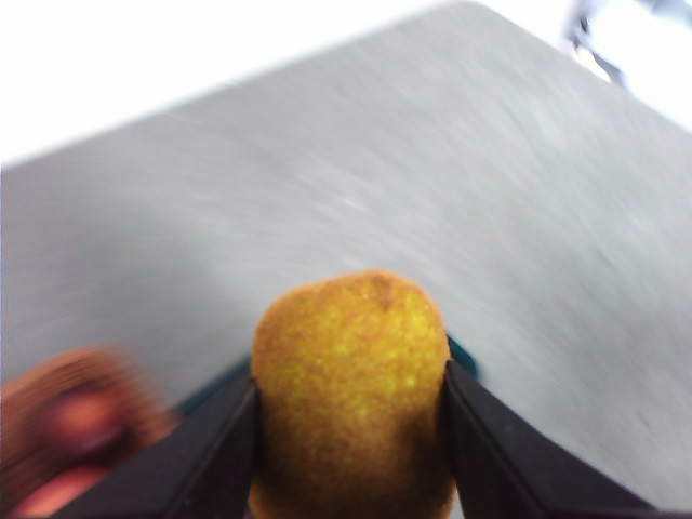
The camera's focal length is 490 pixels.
Check whether the golden fruit at [351, 389] lies at a greater depth than the surface at [503, 298]. (Y/N)

N

Checking: how far is the surface at [306, 376] from my camera right now? Tell me briefly.

Maybe 0.098 metres.

How far into the scene is the surface at [398, 236], counting from the camera? Tell me briefly.

0.578 metres.

farther from camera: the surface at [588, 255] or the surface at [575, 80]? Answer in a sentence.

I'd go with the surface at [575, 80].

What's the depth of the surface at [303, 122] in this frame? Tell me briefly.

Roughly 0.670 metres from the viewpoint.

Can you estimate how far the golden fruit at [351, 389] is from the surface at [575, 80]? Tell me briefly.

Just about 0.878 metres.

I need the actual distance from the surface at [588, 255] to the surface at [503, 298], not the on-screen one. Tell me briefly.

Close to 0.140 metres.

Are the camera and the surface at [295, 480] less than 0.12 metres apart? (Y/N)

Y

